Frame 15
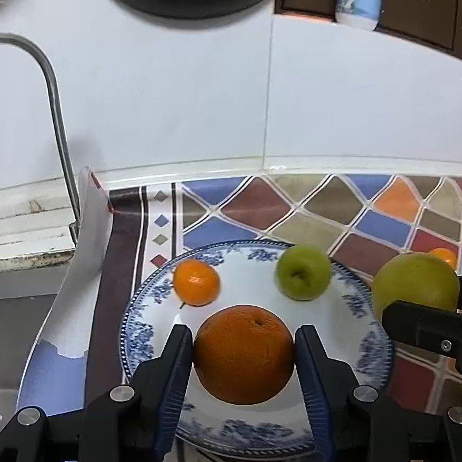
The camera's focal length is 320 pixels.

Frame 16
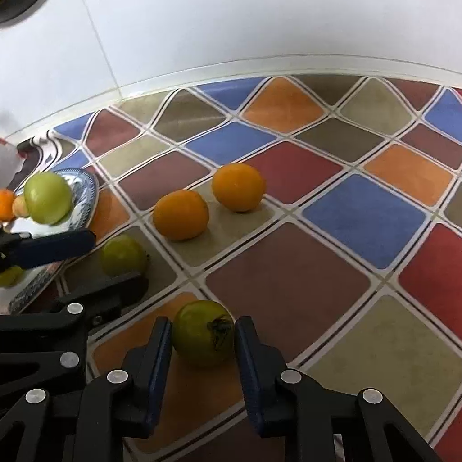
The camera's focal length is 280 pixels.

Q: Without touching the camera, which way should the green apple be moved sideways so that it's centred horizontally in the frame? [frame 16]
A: Right.
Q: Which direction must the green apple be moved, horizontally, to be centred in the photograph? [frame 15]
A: Left.
